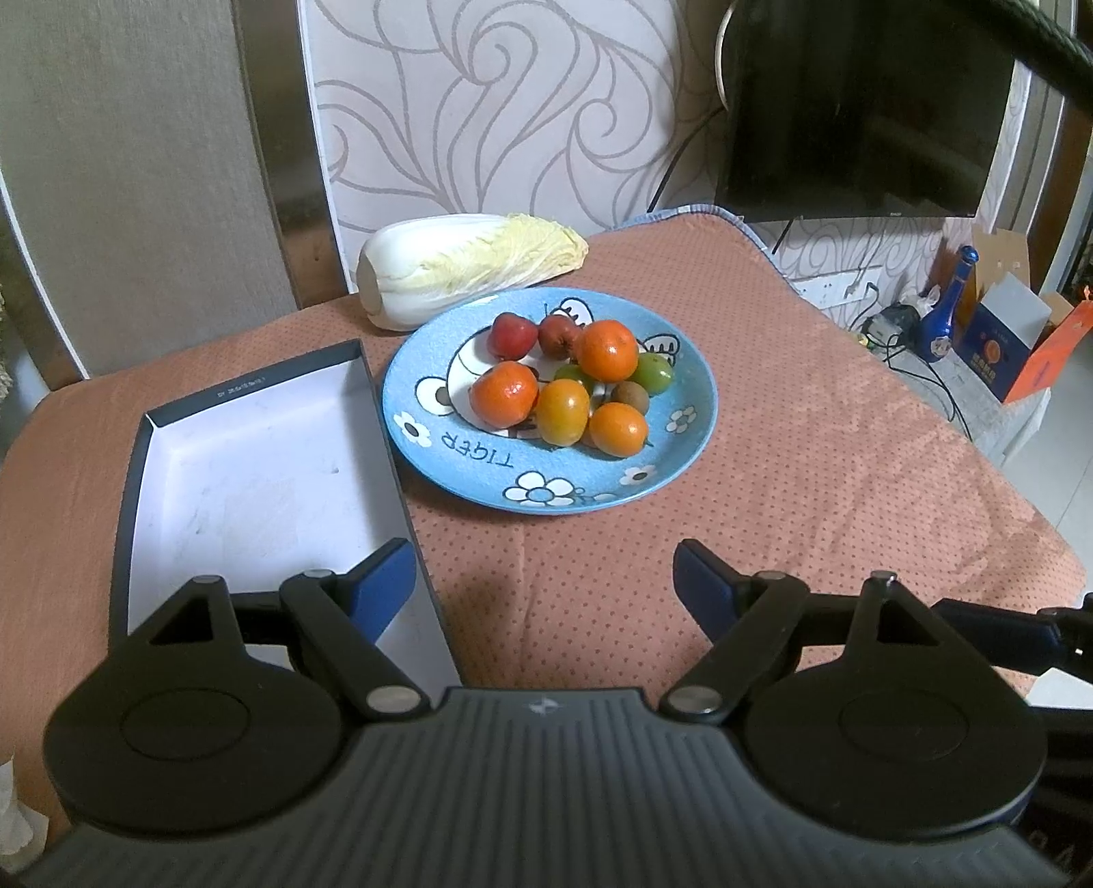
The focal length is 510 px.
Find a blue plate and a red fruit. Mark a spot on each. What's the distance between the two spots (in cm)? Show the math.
Blue plate: at (510, 470), depth ≈ 28.4 cm
Red fruit: at (514, 334), depth ≈ 33.2 cm
Difference in the image plane ≈ 8.5 cm
Depth difference = 33.2 - 28.4 = 4.8 cm
Total distance = sqrt(difference in the image plane^2 + depth difference^2) = sqrt(8.5^2 + 4.8^2) = 9.8 cm
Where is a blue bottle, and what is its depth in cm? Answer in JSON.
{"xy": [935, 331], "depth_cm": 91.3}
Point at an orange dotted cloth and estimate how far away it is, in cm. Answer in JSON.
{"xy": [825, 476], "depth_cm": 28.3}
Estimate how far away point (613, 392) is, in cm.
30.3
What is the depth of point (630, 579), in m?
0.241
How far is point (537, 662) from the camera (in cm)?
21.1
